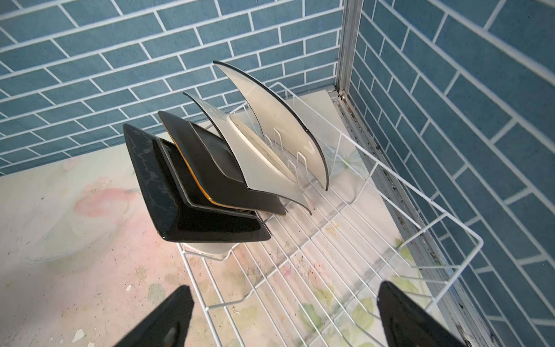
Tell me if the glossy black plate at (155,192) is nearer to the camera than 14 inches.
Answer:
yes
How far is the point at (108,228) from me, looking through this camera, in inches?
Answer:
18.2 inches
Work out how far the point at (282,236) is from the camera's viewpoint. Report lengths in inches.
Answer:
15.7 inches
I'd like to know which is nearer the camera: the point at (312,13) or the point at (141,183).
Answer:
the point at (141,183)
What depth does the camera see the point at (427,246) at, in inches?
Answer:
14.2 inches
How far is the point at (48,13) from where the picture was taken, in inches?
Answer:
14.8 inches
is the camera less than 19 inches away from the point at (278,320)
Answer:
yes
